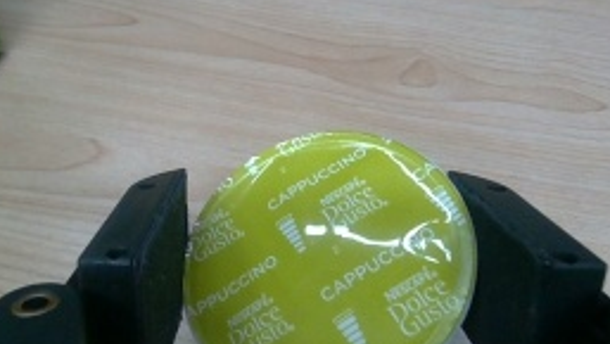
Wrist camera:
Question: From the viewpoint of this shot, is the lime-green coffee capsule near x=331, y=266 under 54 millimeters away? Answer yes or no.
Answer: No.

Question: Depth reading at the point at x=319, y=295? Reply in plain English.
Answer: 76 millimeters, roughly.

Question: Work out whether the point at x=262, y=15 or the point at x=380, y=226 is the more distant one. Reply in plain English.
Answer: The point at x=262, y=15, it's more distant.

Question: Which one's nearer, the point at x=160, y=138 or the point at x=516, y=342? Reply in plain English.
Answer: The point at x=516, y=342 is closest.

